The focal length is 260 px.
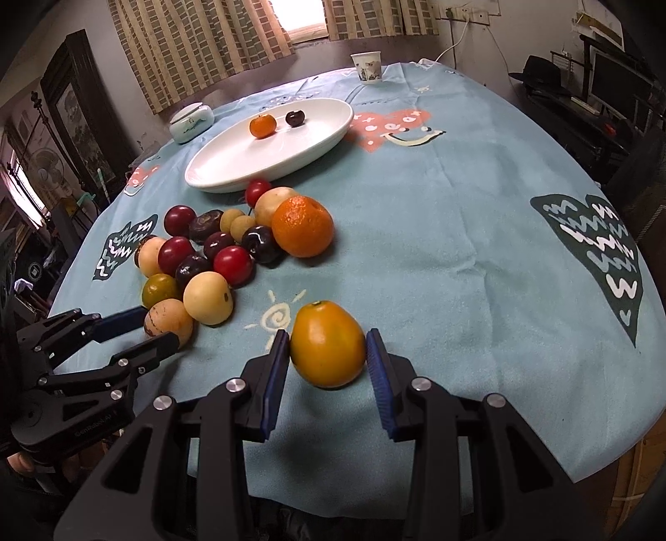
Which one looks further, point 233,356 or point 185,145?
point 185,145

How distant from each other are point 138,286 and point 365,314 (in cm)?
25.6

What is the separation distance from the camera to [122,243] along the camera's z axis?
1.033 feet

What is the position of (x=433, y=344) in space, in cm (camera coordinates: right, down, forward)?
(5.7, 4.0, 12.9)

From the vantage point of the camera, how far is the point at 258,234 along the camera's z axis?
19.2 centimetres

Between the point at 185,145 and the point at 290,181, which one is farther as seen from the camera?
the point at 185,145

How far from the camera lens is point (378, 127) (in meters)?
0.310

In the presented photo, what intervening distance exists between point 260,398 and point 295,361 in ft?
0.143

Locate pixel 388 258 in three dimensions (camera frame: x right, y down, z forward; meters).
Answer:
(0.041, -0.010, 0.177)

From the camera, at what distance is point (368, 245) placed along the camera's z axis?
0.188 m

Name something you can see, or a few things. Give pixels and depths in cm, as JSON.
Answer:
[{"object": "white oval plate", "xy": [233, 166], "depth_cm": 33.5}, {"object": "small lidded ceramic jar", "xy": [192, 123], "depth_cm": 53.2}, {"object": "dark cherry-like fruit", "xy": [295, 118], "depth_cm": 35.5}, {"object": "paper cup", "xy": [366, 67], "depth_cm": 45.0}, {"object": "yellow-orange fruit", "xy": [327, 345], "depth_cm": 10.5}, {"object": "sun drawing", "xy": [276, 316], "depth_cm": 17.1}]

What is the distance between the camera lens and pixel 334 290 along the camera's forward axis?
0.172m

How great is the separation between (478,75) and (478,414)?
1.439 meters

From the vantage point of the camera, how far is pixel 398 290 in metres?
0.158

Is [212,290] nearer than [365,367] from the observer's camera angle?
No

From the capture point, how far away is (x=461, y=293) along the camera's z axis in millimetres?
142

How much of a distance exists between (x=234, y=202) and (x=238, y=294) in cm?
14.0

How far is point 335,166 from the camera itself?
0.273 m
